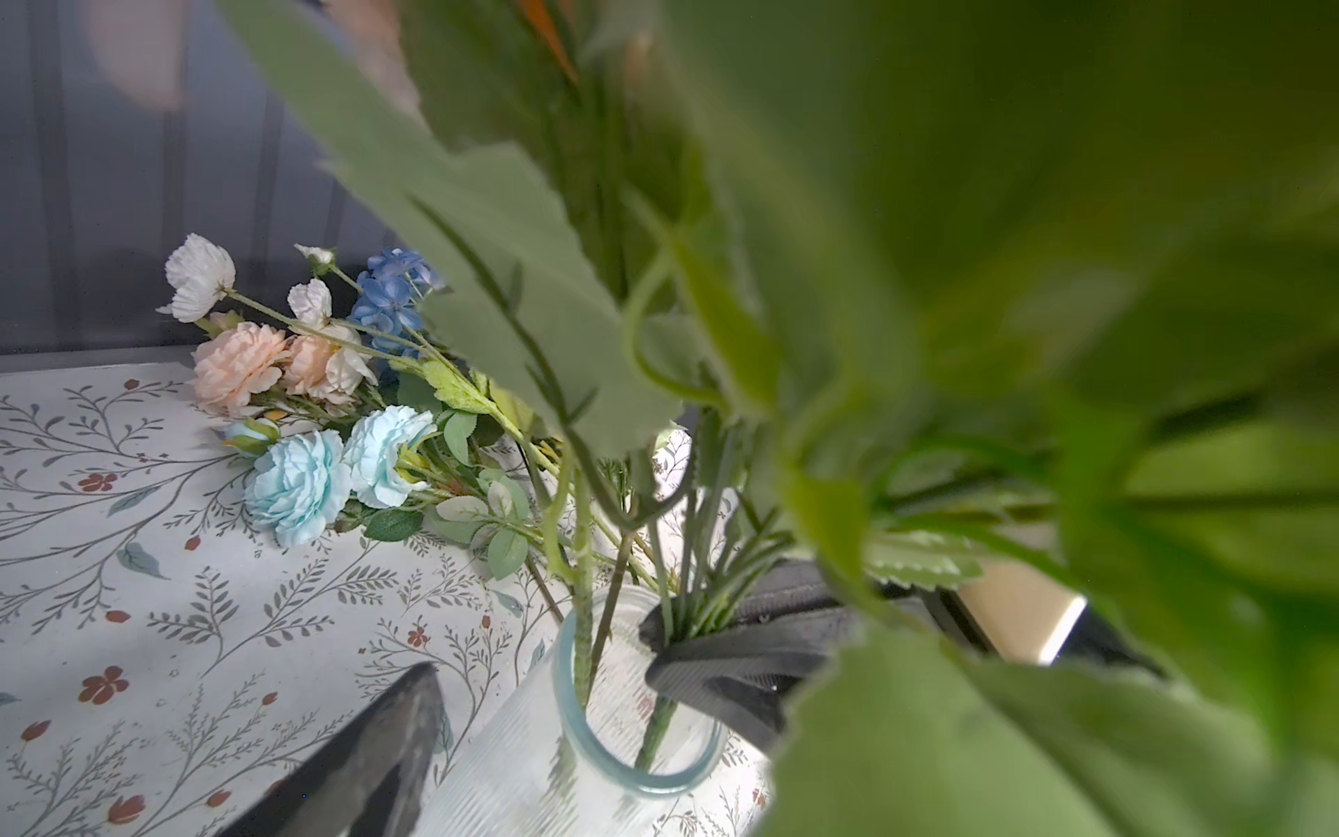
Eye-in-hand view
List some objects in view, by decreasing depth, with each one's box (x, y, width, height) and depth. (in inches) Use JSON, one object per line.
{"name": "blue hydrangea flower", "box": [367, 248, 78, 45], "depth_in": 15.5}
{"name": "white artificial flower", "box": [322, 324, 55, 71], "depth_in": 15.4}
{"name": "blue hydrangea flower", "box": [350, 271, 74, 85], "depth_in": 15.3}
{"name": "white artificial flower", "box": [287, 278, 45, 51], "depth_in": 14.9}
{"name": "peach artificial flower", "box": [192, 322, 98, 94], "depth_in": 14.0}
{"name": "light blue artificial flower", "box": [344, 405, 90, 103], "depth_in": 13.6}
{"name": "light blue artificial flower", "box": [223, 417, 57, 40], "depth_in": 13.4}
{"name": "white artificial flower", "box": [156, 233, 80, 90], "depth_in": 12.9}
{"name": "light blue artificial flower", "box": [244, 430, 108, 118], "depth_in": 12.0}

